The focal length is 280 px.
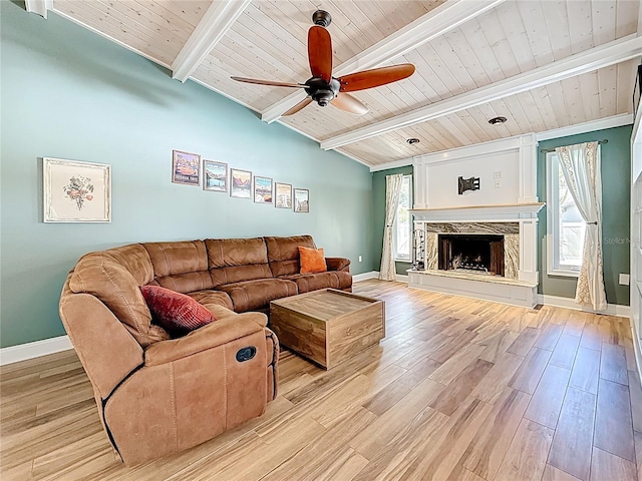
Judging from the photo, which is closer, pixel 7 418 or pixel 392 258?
pixel 7 418

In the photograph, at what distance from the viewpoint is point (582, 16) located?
2.29 meters

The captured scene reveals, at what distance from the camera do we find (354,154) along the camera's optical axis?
5.84 metres

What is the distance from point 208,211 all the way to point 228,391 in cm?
286

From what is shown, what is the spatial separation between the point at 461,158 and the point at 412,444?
4.81 metres

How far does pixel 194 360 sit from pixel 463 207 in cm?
480

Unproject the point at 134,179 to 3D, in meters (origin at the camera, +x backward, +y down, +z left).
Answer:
(-3.22, -0.71, 2.18)

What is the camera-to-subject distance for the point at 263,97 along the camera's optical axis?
3.95 metres

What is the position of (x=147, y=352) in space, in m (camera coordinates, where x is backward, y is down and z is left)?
(-1.33, 0.54, 0.84)

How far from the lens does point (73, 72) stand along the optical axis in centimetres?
283

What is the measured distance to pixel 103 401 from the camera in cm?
127

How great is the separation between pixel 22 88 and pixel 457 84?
448 cm

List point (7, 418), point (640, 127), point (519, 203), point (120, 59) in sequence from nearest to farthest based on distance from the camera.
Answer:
point (7, 418)
point (640, 127)
point (120, 59)
point (519, 203)

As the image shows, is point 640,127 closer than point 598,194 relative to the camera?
Yes

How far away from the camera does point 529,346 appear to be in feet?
8.97

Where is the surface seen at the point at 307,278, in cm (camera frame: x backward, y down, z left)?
(-382, 52, 19)

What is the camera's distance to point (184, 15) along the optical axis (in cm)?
270

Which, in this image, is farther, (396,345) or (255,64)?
(255,64)

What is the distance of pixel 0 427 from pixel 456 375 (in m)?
3.08

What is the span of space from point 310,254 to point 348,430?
2848mm

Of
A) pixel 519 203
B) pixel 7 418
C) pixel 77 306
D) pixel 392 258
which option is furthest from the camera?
pixel 392 258

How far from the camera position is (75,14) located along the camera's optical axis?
2760 millimetres

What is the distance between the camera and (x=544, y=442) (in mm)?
1524
